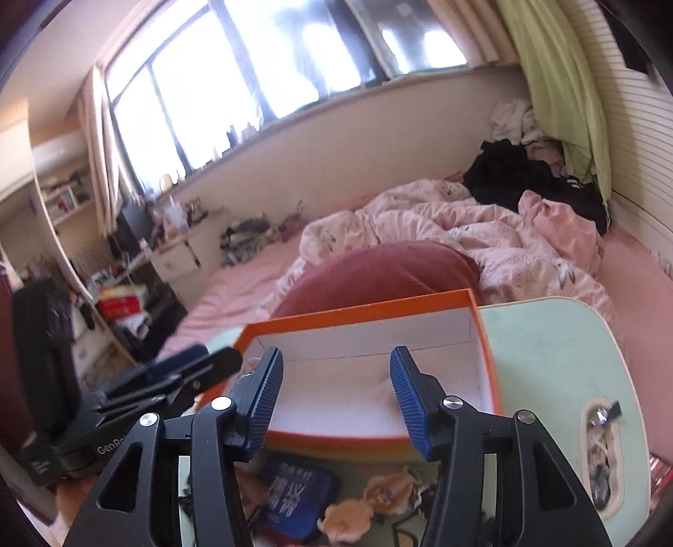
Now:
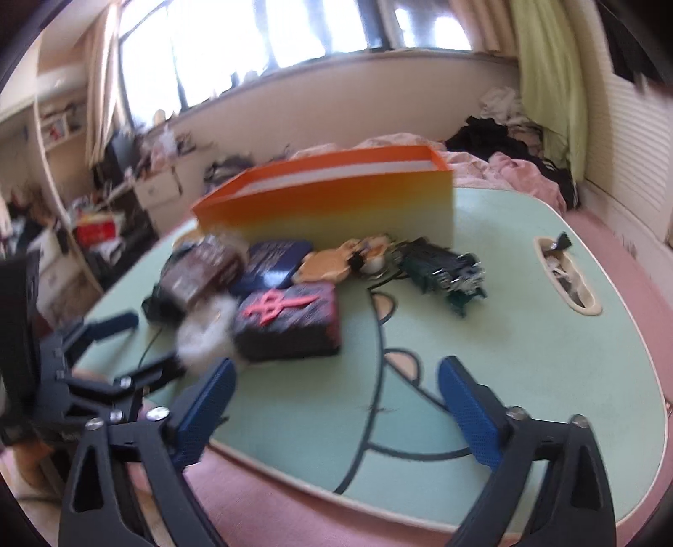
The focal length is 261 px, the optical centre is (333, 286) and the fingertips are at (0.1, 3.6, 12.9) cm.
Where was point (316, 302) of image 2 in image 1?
out of view
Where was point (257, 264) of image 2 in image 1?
[280, 497]
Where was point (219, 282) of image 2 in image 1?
[248, 526]
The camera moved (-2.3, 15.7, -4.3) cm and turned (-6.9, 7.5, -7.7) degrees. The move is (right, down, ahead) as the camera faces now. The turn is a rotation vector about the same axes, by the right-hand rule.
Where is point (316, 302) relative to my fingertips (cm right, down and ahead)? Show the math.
In image 1: out of view, so can't triangulate
Depth by eye ≈ 14.7 cm
Right of the camera = (x − centre x) × depth / focal length = (316 − 333) × 14.7 / 261 = -1.0 cm
Down from the camera = (y − centre y) × depth / focal length = (302 − 286) × 14.7 / 261 = 0.9 cm
From the fingertips = (right, down, depth) − fingertips = (-1.0, 0.9, 14.7) − (0.1, 3.6, 12.9) = (-1.1, -2.7, 1.8) cm
Is that point where the fingertips would close? no
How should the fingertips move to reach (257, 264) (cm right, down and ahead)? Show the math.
In image 1: (280, 497)
Lens distortion: too large to triangulate
Depth by eye ≈ 19.8 cm
Right of the camera ≈ -6.0 cm
Down from the camera ≈ -1.7 cm
From the fingertips = (right, down, depth) − fingertips = (-6.0, -1.7, 19.8) − (0.1, 3.6, 12.9) = (-6.1, -5.3, 6.9) cm
Is that point where the fingertips would close? no
